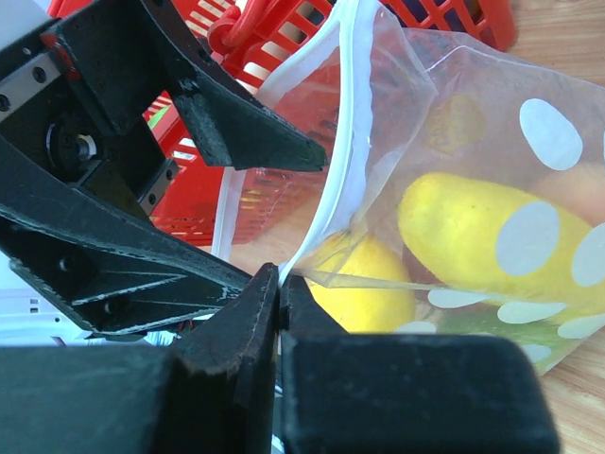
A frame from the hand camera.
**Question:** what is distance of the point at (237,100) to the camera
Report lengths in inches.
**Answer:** 7.8

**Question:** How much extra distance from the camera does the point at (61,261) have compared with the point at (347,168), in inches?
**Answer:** 1.2

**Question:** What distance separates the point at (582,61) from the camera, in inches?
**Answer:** 12.4

